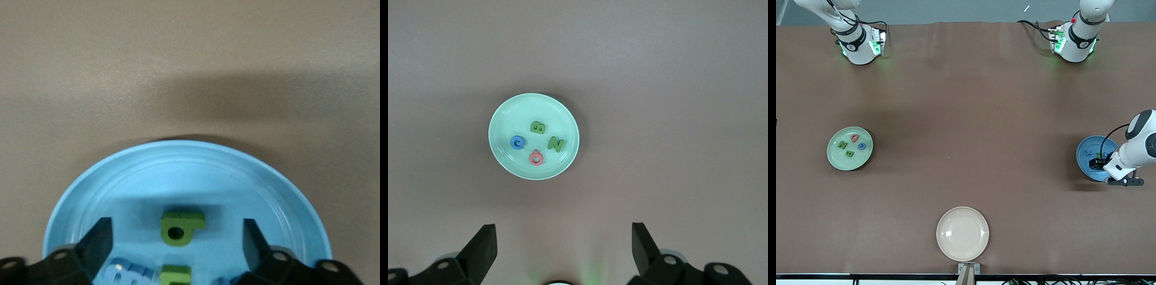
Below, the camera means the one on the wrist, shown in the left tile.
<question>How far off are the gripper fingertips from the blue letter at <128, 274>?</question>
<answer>about 57 mm</answer>
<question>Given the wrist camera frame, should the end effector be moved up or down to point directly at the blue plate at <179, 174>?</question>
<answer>up</answer>
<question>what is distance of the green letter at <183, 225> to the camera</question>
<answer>about 164 mm</answer>
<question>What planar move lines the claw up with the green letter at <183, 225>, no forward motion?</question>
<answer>4 mm to the right, 5 mm up</answer>
